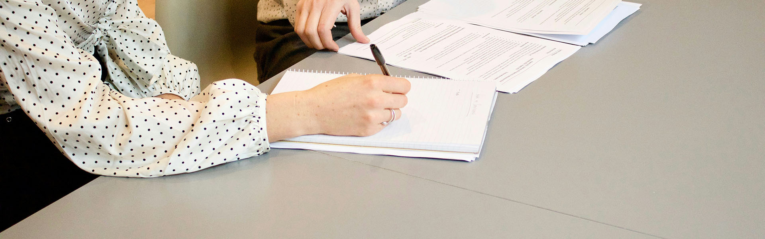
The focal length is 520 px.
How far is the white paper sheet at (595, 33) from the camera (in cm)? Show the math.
Edge pixels: (537, 37), (641, 4)
Physical size ≈ 22.2 cm
Size in the image = √((641 - 537)² + (37 - 4)²) = 109 px
Depth = focal length · physical size / size in the image = 520 · 22.2 / 109 = 105.9 cm
